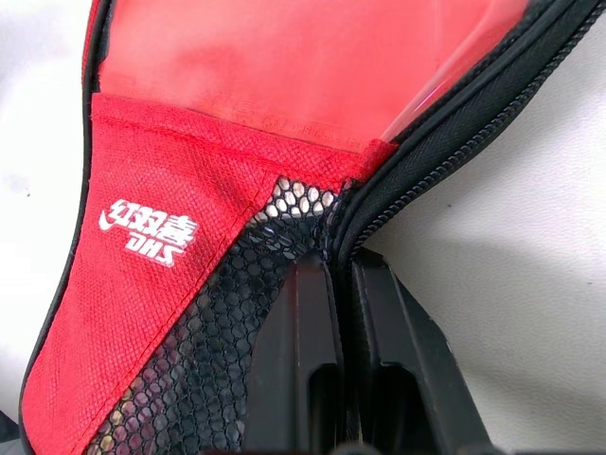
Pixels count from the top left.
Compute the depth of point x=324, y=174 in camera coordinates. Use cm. Around 9.1 cm
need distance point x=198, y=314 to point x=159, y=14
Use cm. Around 10.9 cm
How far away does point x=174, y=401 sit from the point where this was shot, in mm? Around 100 mm
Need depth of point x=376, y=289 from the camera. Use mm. Around 72 mm
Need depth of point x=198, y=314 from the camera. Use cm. Around 10.3 cm
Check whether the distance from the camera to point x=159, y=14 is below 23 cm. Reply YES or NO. YES
